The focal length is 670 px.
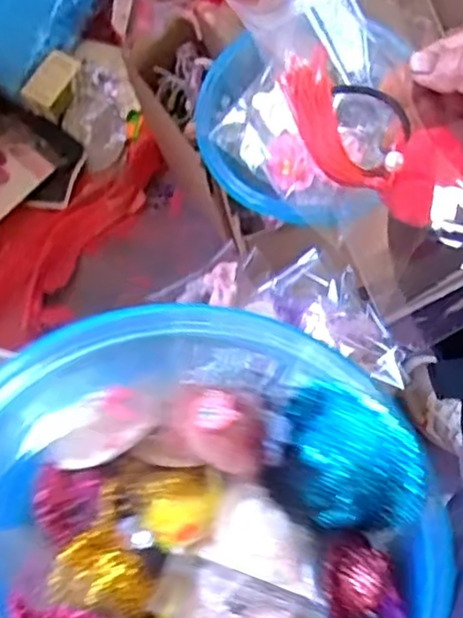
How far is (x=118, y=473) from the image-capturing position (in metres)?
0.30

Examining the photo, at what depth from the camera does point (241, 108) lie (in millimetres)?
644

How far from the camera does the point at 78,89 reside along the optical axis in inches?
41.69

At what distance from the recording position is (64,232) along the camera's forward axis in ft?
3.29

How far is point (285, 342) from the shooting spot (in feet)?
0.95

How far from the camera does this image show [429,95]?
36.8 cm

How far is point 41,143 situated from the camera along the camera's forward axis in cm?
107.1

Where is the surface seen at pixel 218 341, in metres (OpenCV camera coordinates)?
(-0.004, 0.017, 0.297)

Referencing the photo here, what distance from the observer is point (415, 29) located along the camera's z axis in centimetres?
90.4

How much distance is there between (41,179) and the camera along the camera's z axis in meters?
1.04
